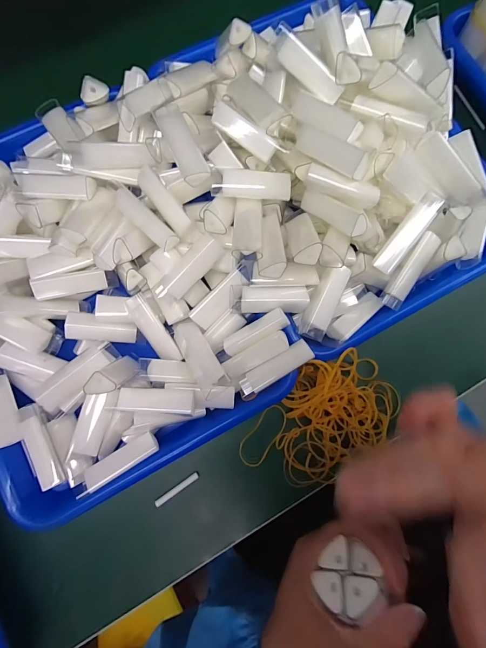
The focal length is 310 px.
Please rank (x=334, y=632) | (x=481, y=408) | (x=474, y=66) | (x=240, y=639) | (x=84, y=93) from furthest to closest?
(x=481, y=408) → (x=474, y=66) → (x=84, y=93) → (x=240, y=639) → (x=334, y=632)

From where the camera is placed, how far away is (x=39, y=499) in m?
0.23

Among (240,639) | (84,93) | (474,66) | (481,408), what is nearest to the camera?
(240,639)

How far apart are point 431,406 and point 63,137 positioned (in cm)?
35.2

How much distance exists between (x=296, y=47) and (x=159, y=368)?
25.8cm

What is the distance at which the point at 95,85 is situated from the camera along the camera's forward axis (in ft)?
0.84

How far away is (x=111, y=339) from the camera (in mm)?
266

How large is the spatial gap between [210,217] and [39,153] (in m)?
0.18

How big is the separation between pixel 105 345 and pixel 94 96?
0.20 meters

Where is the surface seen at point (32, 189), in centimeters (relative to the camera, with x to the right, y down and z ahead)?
(-17.5, -11.1, 26.0)

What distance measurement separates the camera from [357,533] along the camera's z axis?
0.607 ft

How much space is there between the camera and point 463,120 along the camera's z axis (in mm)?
350

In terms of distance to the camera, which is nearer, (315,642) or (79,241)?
(315,642)

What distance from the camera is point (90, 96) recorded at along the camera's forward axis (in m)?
0.25

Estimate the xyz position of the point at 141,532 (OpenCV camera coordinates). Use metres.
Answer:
(-0.108, 0.223, 0.335)

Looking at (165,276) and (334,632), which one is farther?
(165,276)

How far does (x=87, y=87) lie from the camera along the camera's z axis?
0.25 metres

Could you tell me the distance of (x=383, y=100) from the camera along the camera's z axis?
0.23 m

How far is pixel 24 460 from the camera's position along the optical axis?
0.25m

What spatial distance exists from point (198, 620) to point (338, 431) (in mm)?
174

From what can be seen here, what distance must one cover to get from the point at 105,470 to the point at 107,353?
0.09m

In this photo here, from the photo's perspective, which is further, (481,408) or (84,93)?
(481,408)

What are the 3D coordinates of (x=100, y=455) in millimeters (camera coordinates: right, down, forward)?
(-112, 103, 247)
